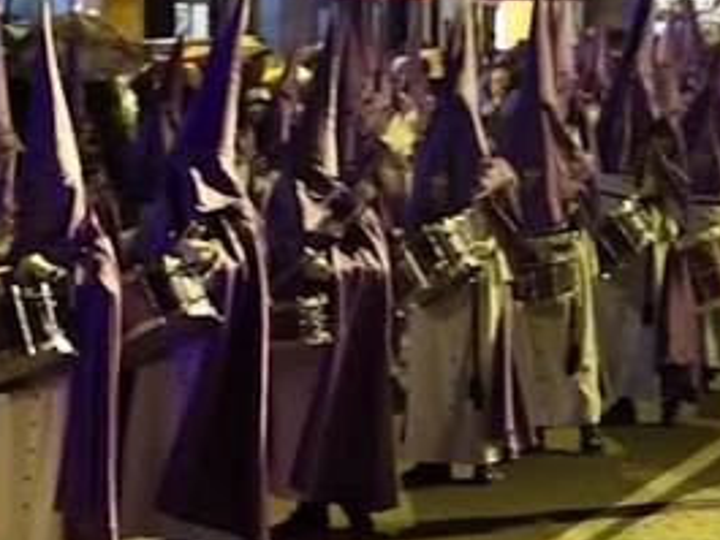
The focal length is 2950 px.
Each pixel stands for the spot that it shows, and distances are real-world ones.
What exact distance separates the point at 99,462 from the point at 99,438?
0.09 m

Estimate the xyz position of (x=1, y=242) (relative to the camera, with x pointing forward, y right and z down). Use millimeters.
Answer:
(12158, -1475, -112)

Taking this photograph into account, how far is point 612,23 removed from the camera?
58228 mm

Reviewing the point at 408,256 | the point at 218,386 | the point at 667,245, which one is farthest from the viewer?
the point at 667,245

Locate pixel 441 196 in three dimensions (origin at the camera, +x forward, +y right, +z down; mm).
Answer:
(13689, 378, -340)

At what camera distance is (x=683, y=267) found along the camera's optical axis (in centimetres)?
1607

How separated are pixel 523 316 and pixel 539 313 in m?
0.14

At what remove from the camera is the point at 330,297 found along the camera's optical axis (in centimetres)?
1212

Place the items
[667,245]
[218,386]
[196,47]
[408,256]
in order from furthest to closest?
1. [196,47]
2. [667,245]
3. [408,256]
4. [218,386]

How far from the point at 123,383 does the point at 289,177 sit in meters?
1.47

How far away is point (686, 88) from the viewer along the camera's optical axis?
20.0 metres

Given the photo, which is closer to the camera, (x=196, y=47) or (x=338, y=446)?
(x=338, y=446)

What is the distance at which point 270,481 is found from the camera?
12010 millimetres

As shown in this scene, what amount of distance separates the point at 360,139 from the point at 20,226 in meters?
2.98

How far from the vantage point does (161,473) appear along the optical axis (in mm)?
11150

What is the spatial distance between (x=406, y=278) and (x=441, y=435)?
824 mm

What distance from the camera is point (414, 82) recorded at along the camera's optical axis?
18062mm

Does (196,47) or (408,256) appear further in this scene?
(196,47)

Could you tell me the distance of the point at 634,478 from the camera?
13.9 m

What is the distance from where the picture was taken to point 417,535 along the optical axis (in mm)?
12295

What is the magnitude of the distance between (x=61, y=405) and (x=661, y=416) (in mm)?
6126

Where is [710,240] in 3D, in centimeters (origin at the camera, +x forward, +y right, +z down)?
(1635, 194, -17)

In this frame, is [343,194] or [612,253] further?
[612,253]
